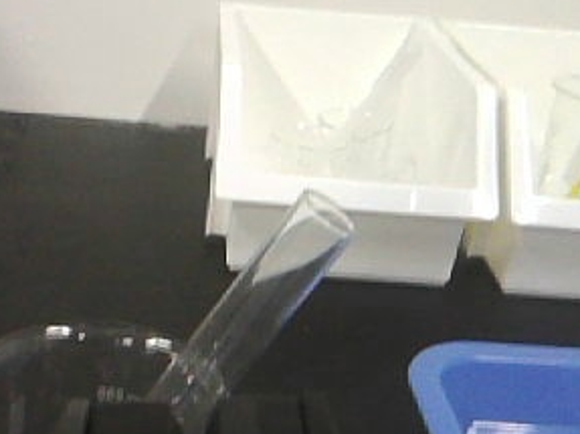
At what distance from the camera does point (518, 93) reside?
56.8 cm

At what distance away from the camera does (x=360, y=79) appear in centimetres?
74.2

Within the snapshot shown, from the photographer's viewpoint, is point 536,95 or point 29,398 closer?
point 29,398

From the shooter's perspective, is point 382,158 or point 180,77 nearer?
point 382,158

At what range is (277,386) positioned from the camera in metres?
0.461

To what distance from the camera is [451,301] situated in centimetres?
56.6

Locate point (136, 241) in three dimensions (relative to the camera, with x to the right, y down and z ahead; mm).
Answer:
(-92, 15, 592)

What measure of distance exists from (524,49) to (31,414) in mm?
543

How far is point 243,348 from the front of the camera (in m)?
0.272

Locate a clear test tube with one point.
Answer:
(265, 289)

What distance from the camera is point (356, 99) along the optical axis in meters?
0.747

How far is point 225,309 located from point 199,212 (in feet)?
1.216

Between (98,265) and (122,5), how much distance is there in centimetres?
28.8

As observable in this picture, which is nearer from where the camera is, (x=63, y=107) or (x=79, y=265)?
(x=79, y=265)

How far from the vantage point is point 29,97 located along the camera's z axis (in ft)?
2.588

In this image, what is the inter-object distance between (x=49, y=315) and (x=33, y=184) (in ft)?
0.582

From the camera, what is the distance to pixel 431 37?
0.684 m

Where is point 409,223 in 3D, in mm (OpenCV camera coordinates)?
(65, 3, 555)
